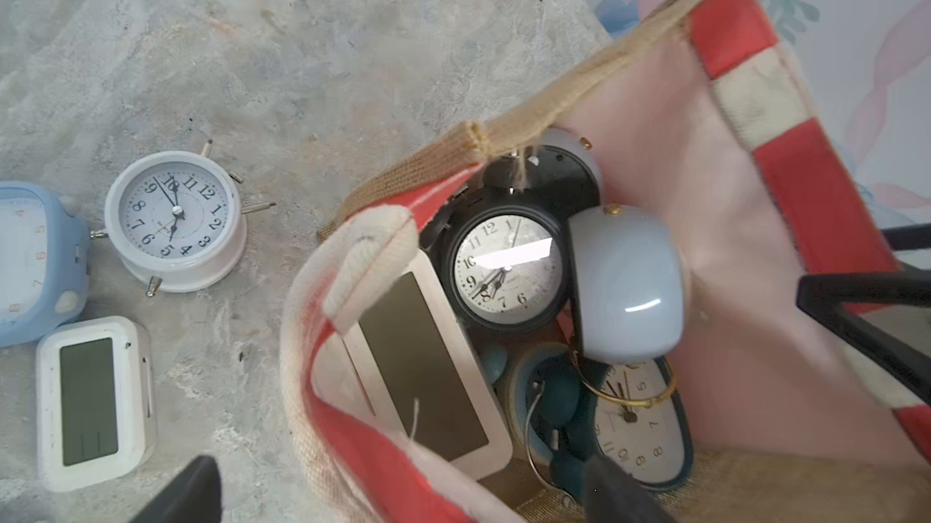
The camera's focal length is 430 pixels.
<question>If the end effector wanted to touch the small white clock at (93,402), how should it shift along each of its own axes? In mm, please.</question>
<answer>left 192 / down 118 / forward 126</answer>
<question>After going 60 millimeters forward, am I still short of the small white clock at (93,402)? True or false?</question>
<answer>true</answer>
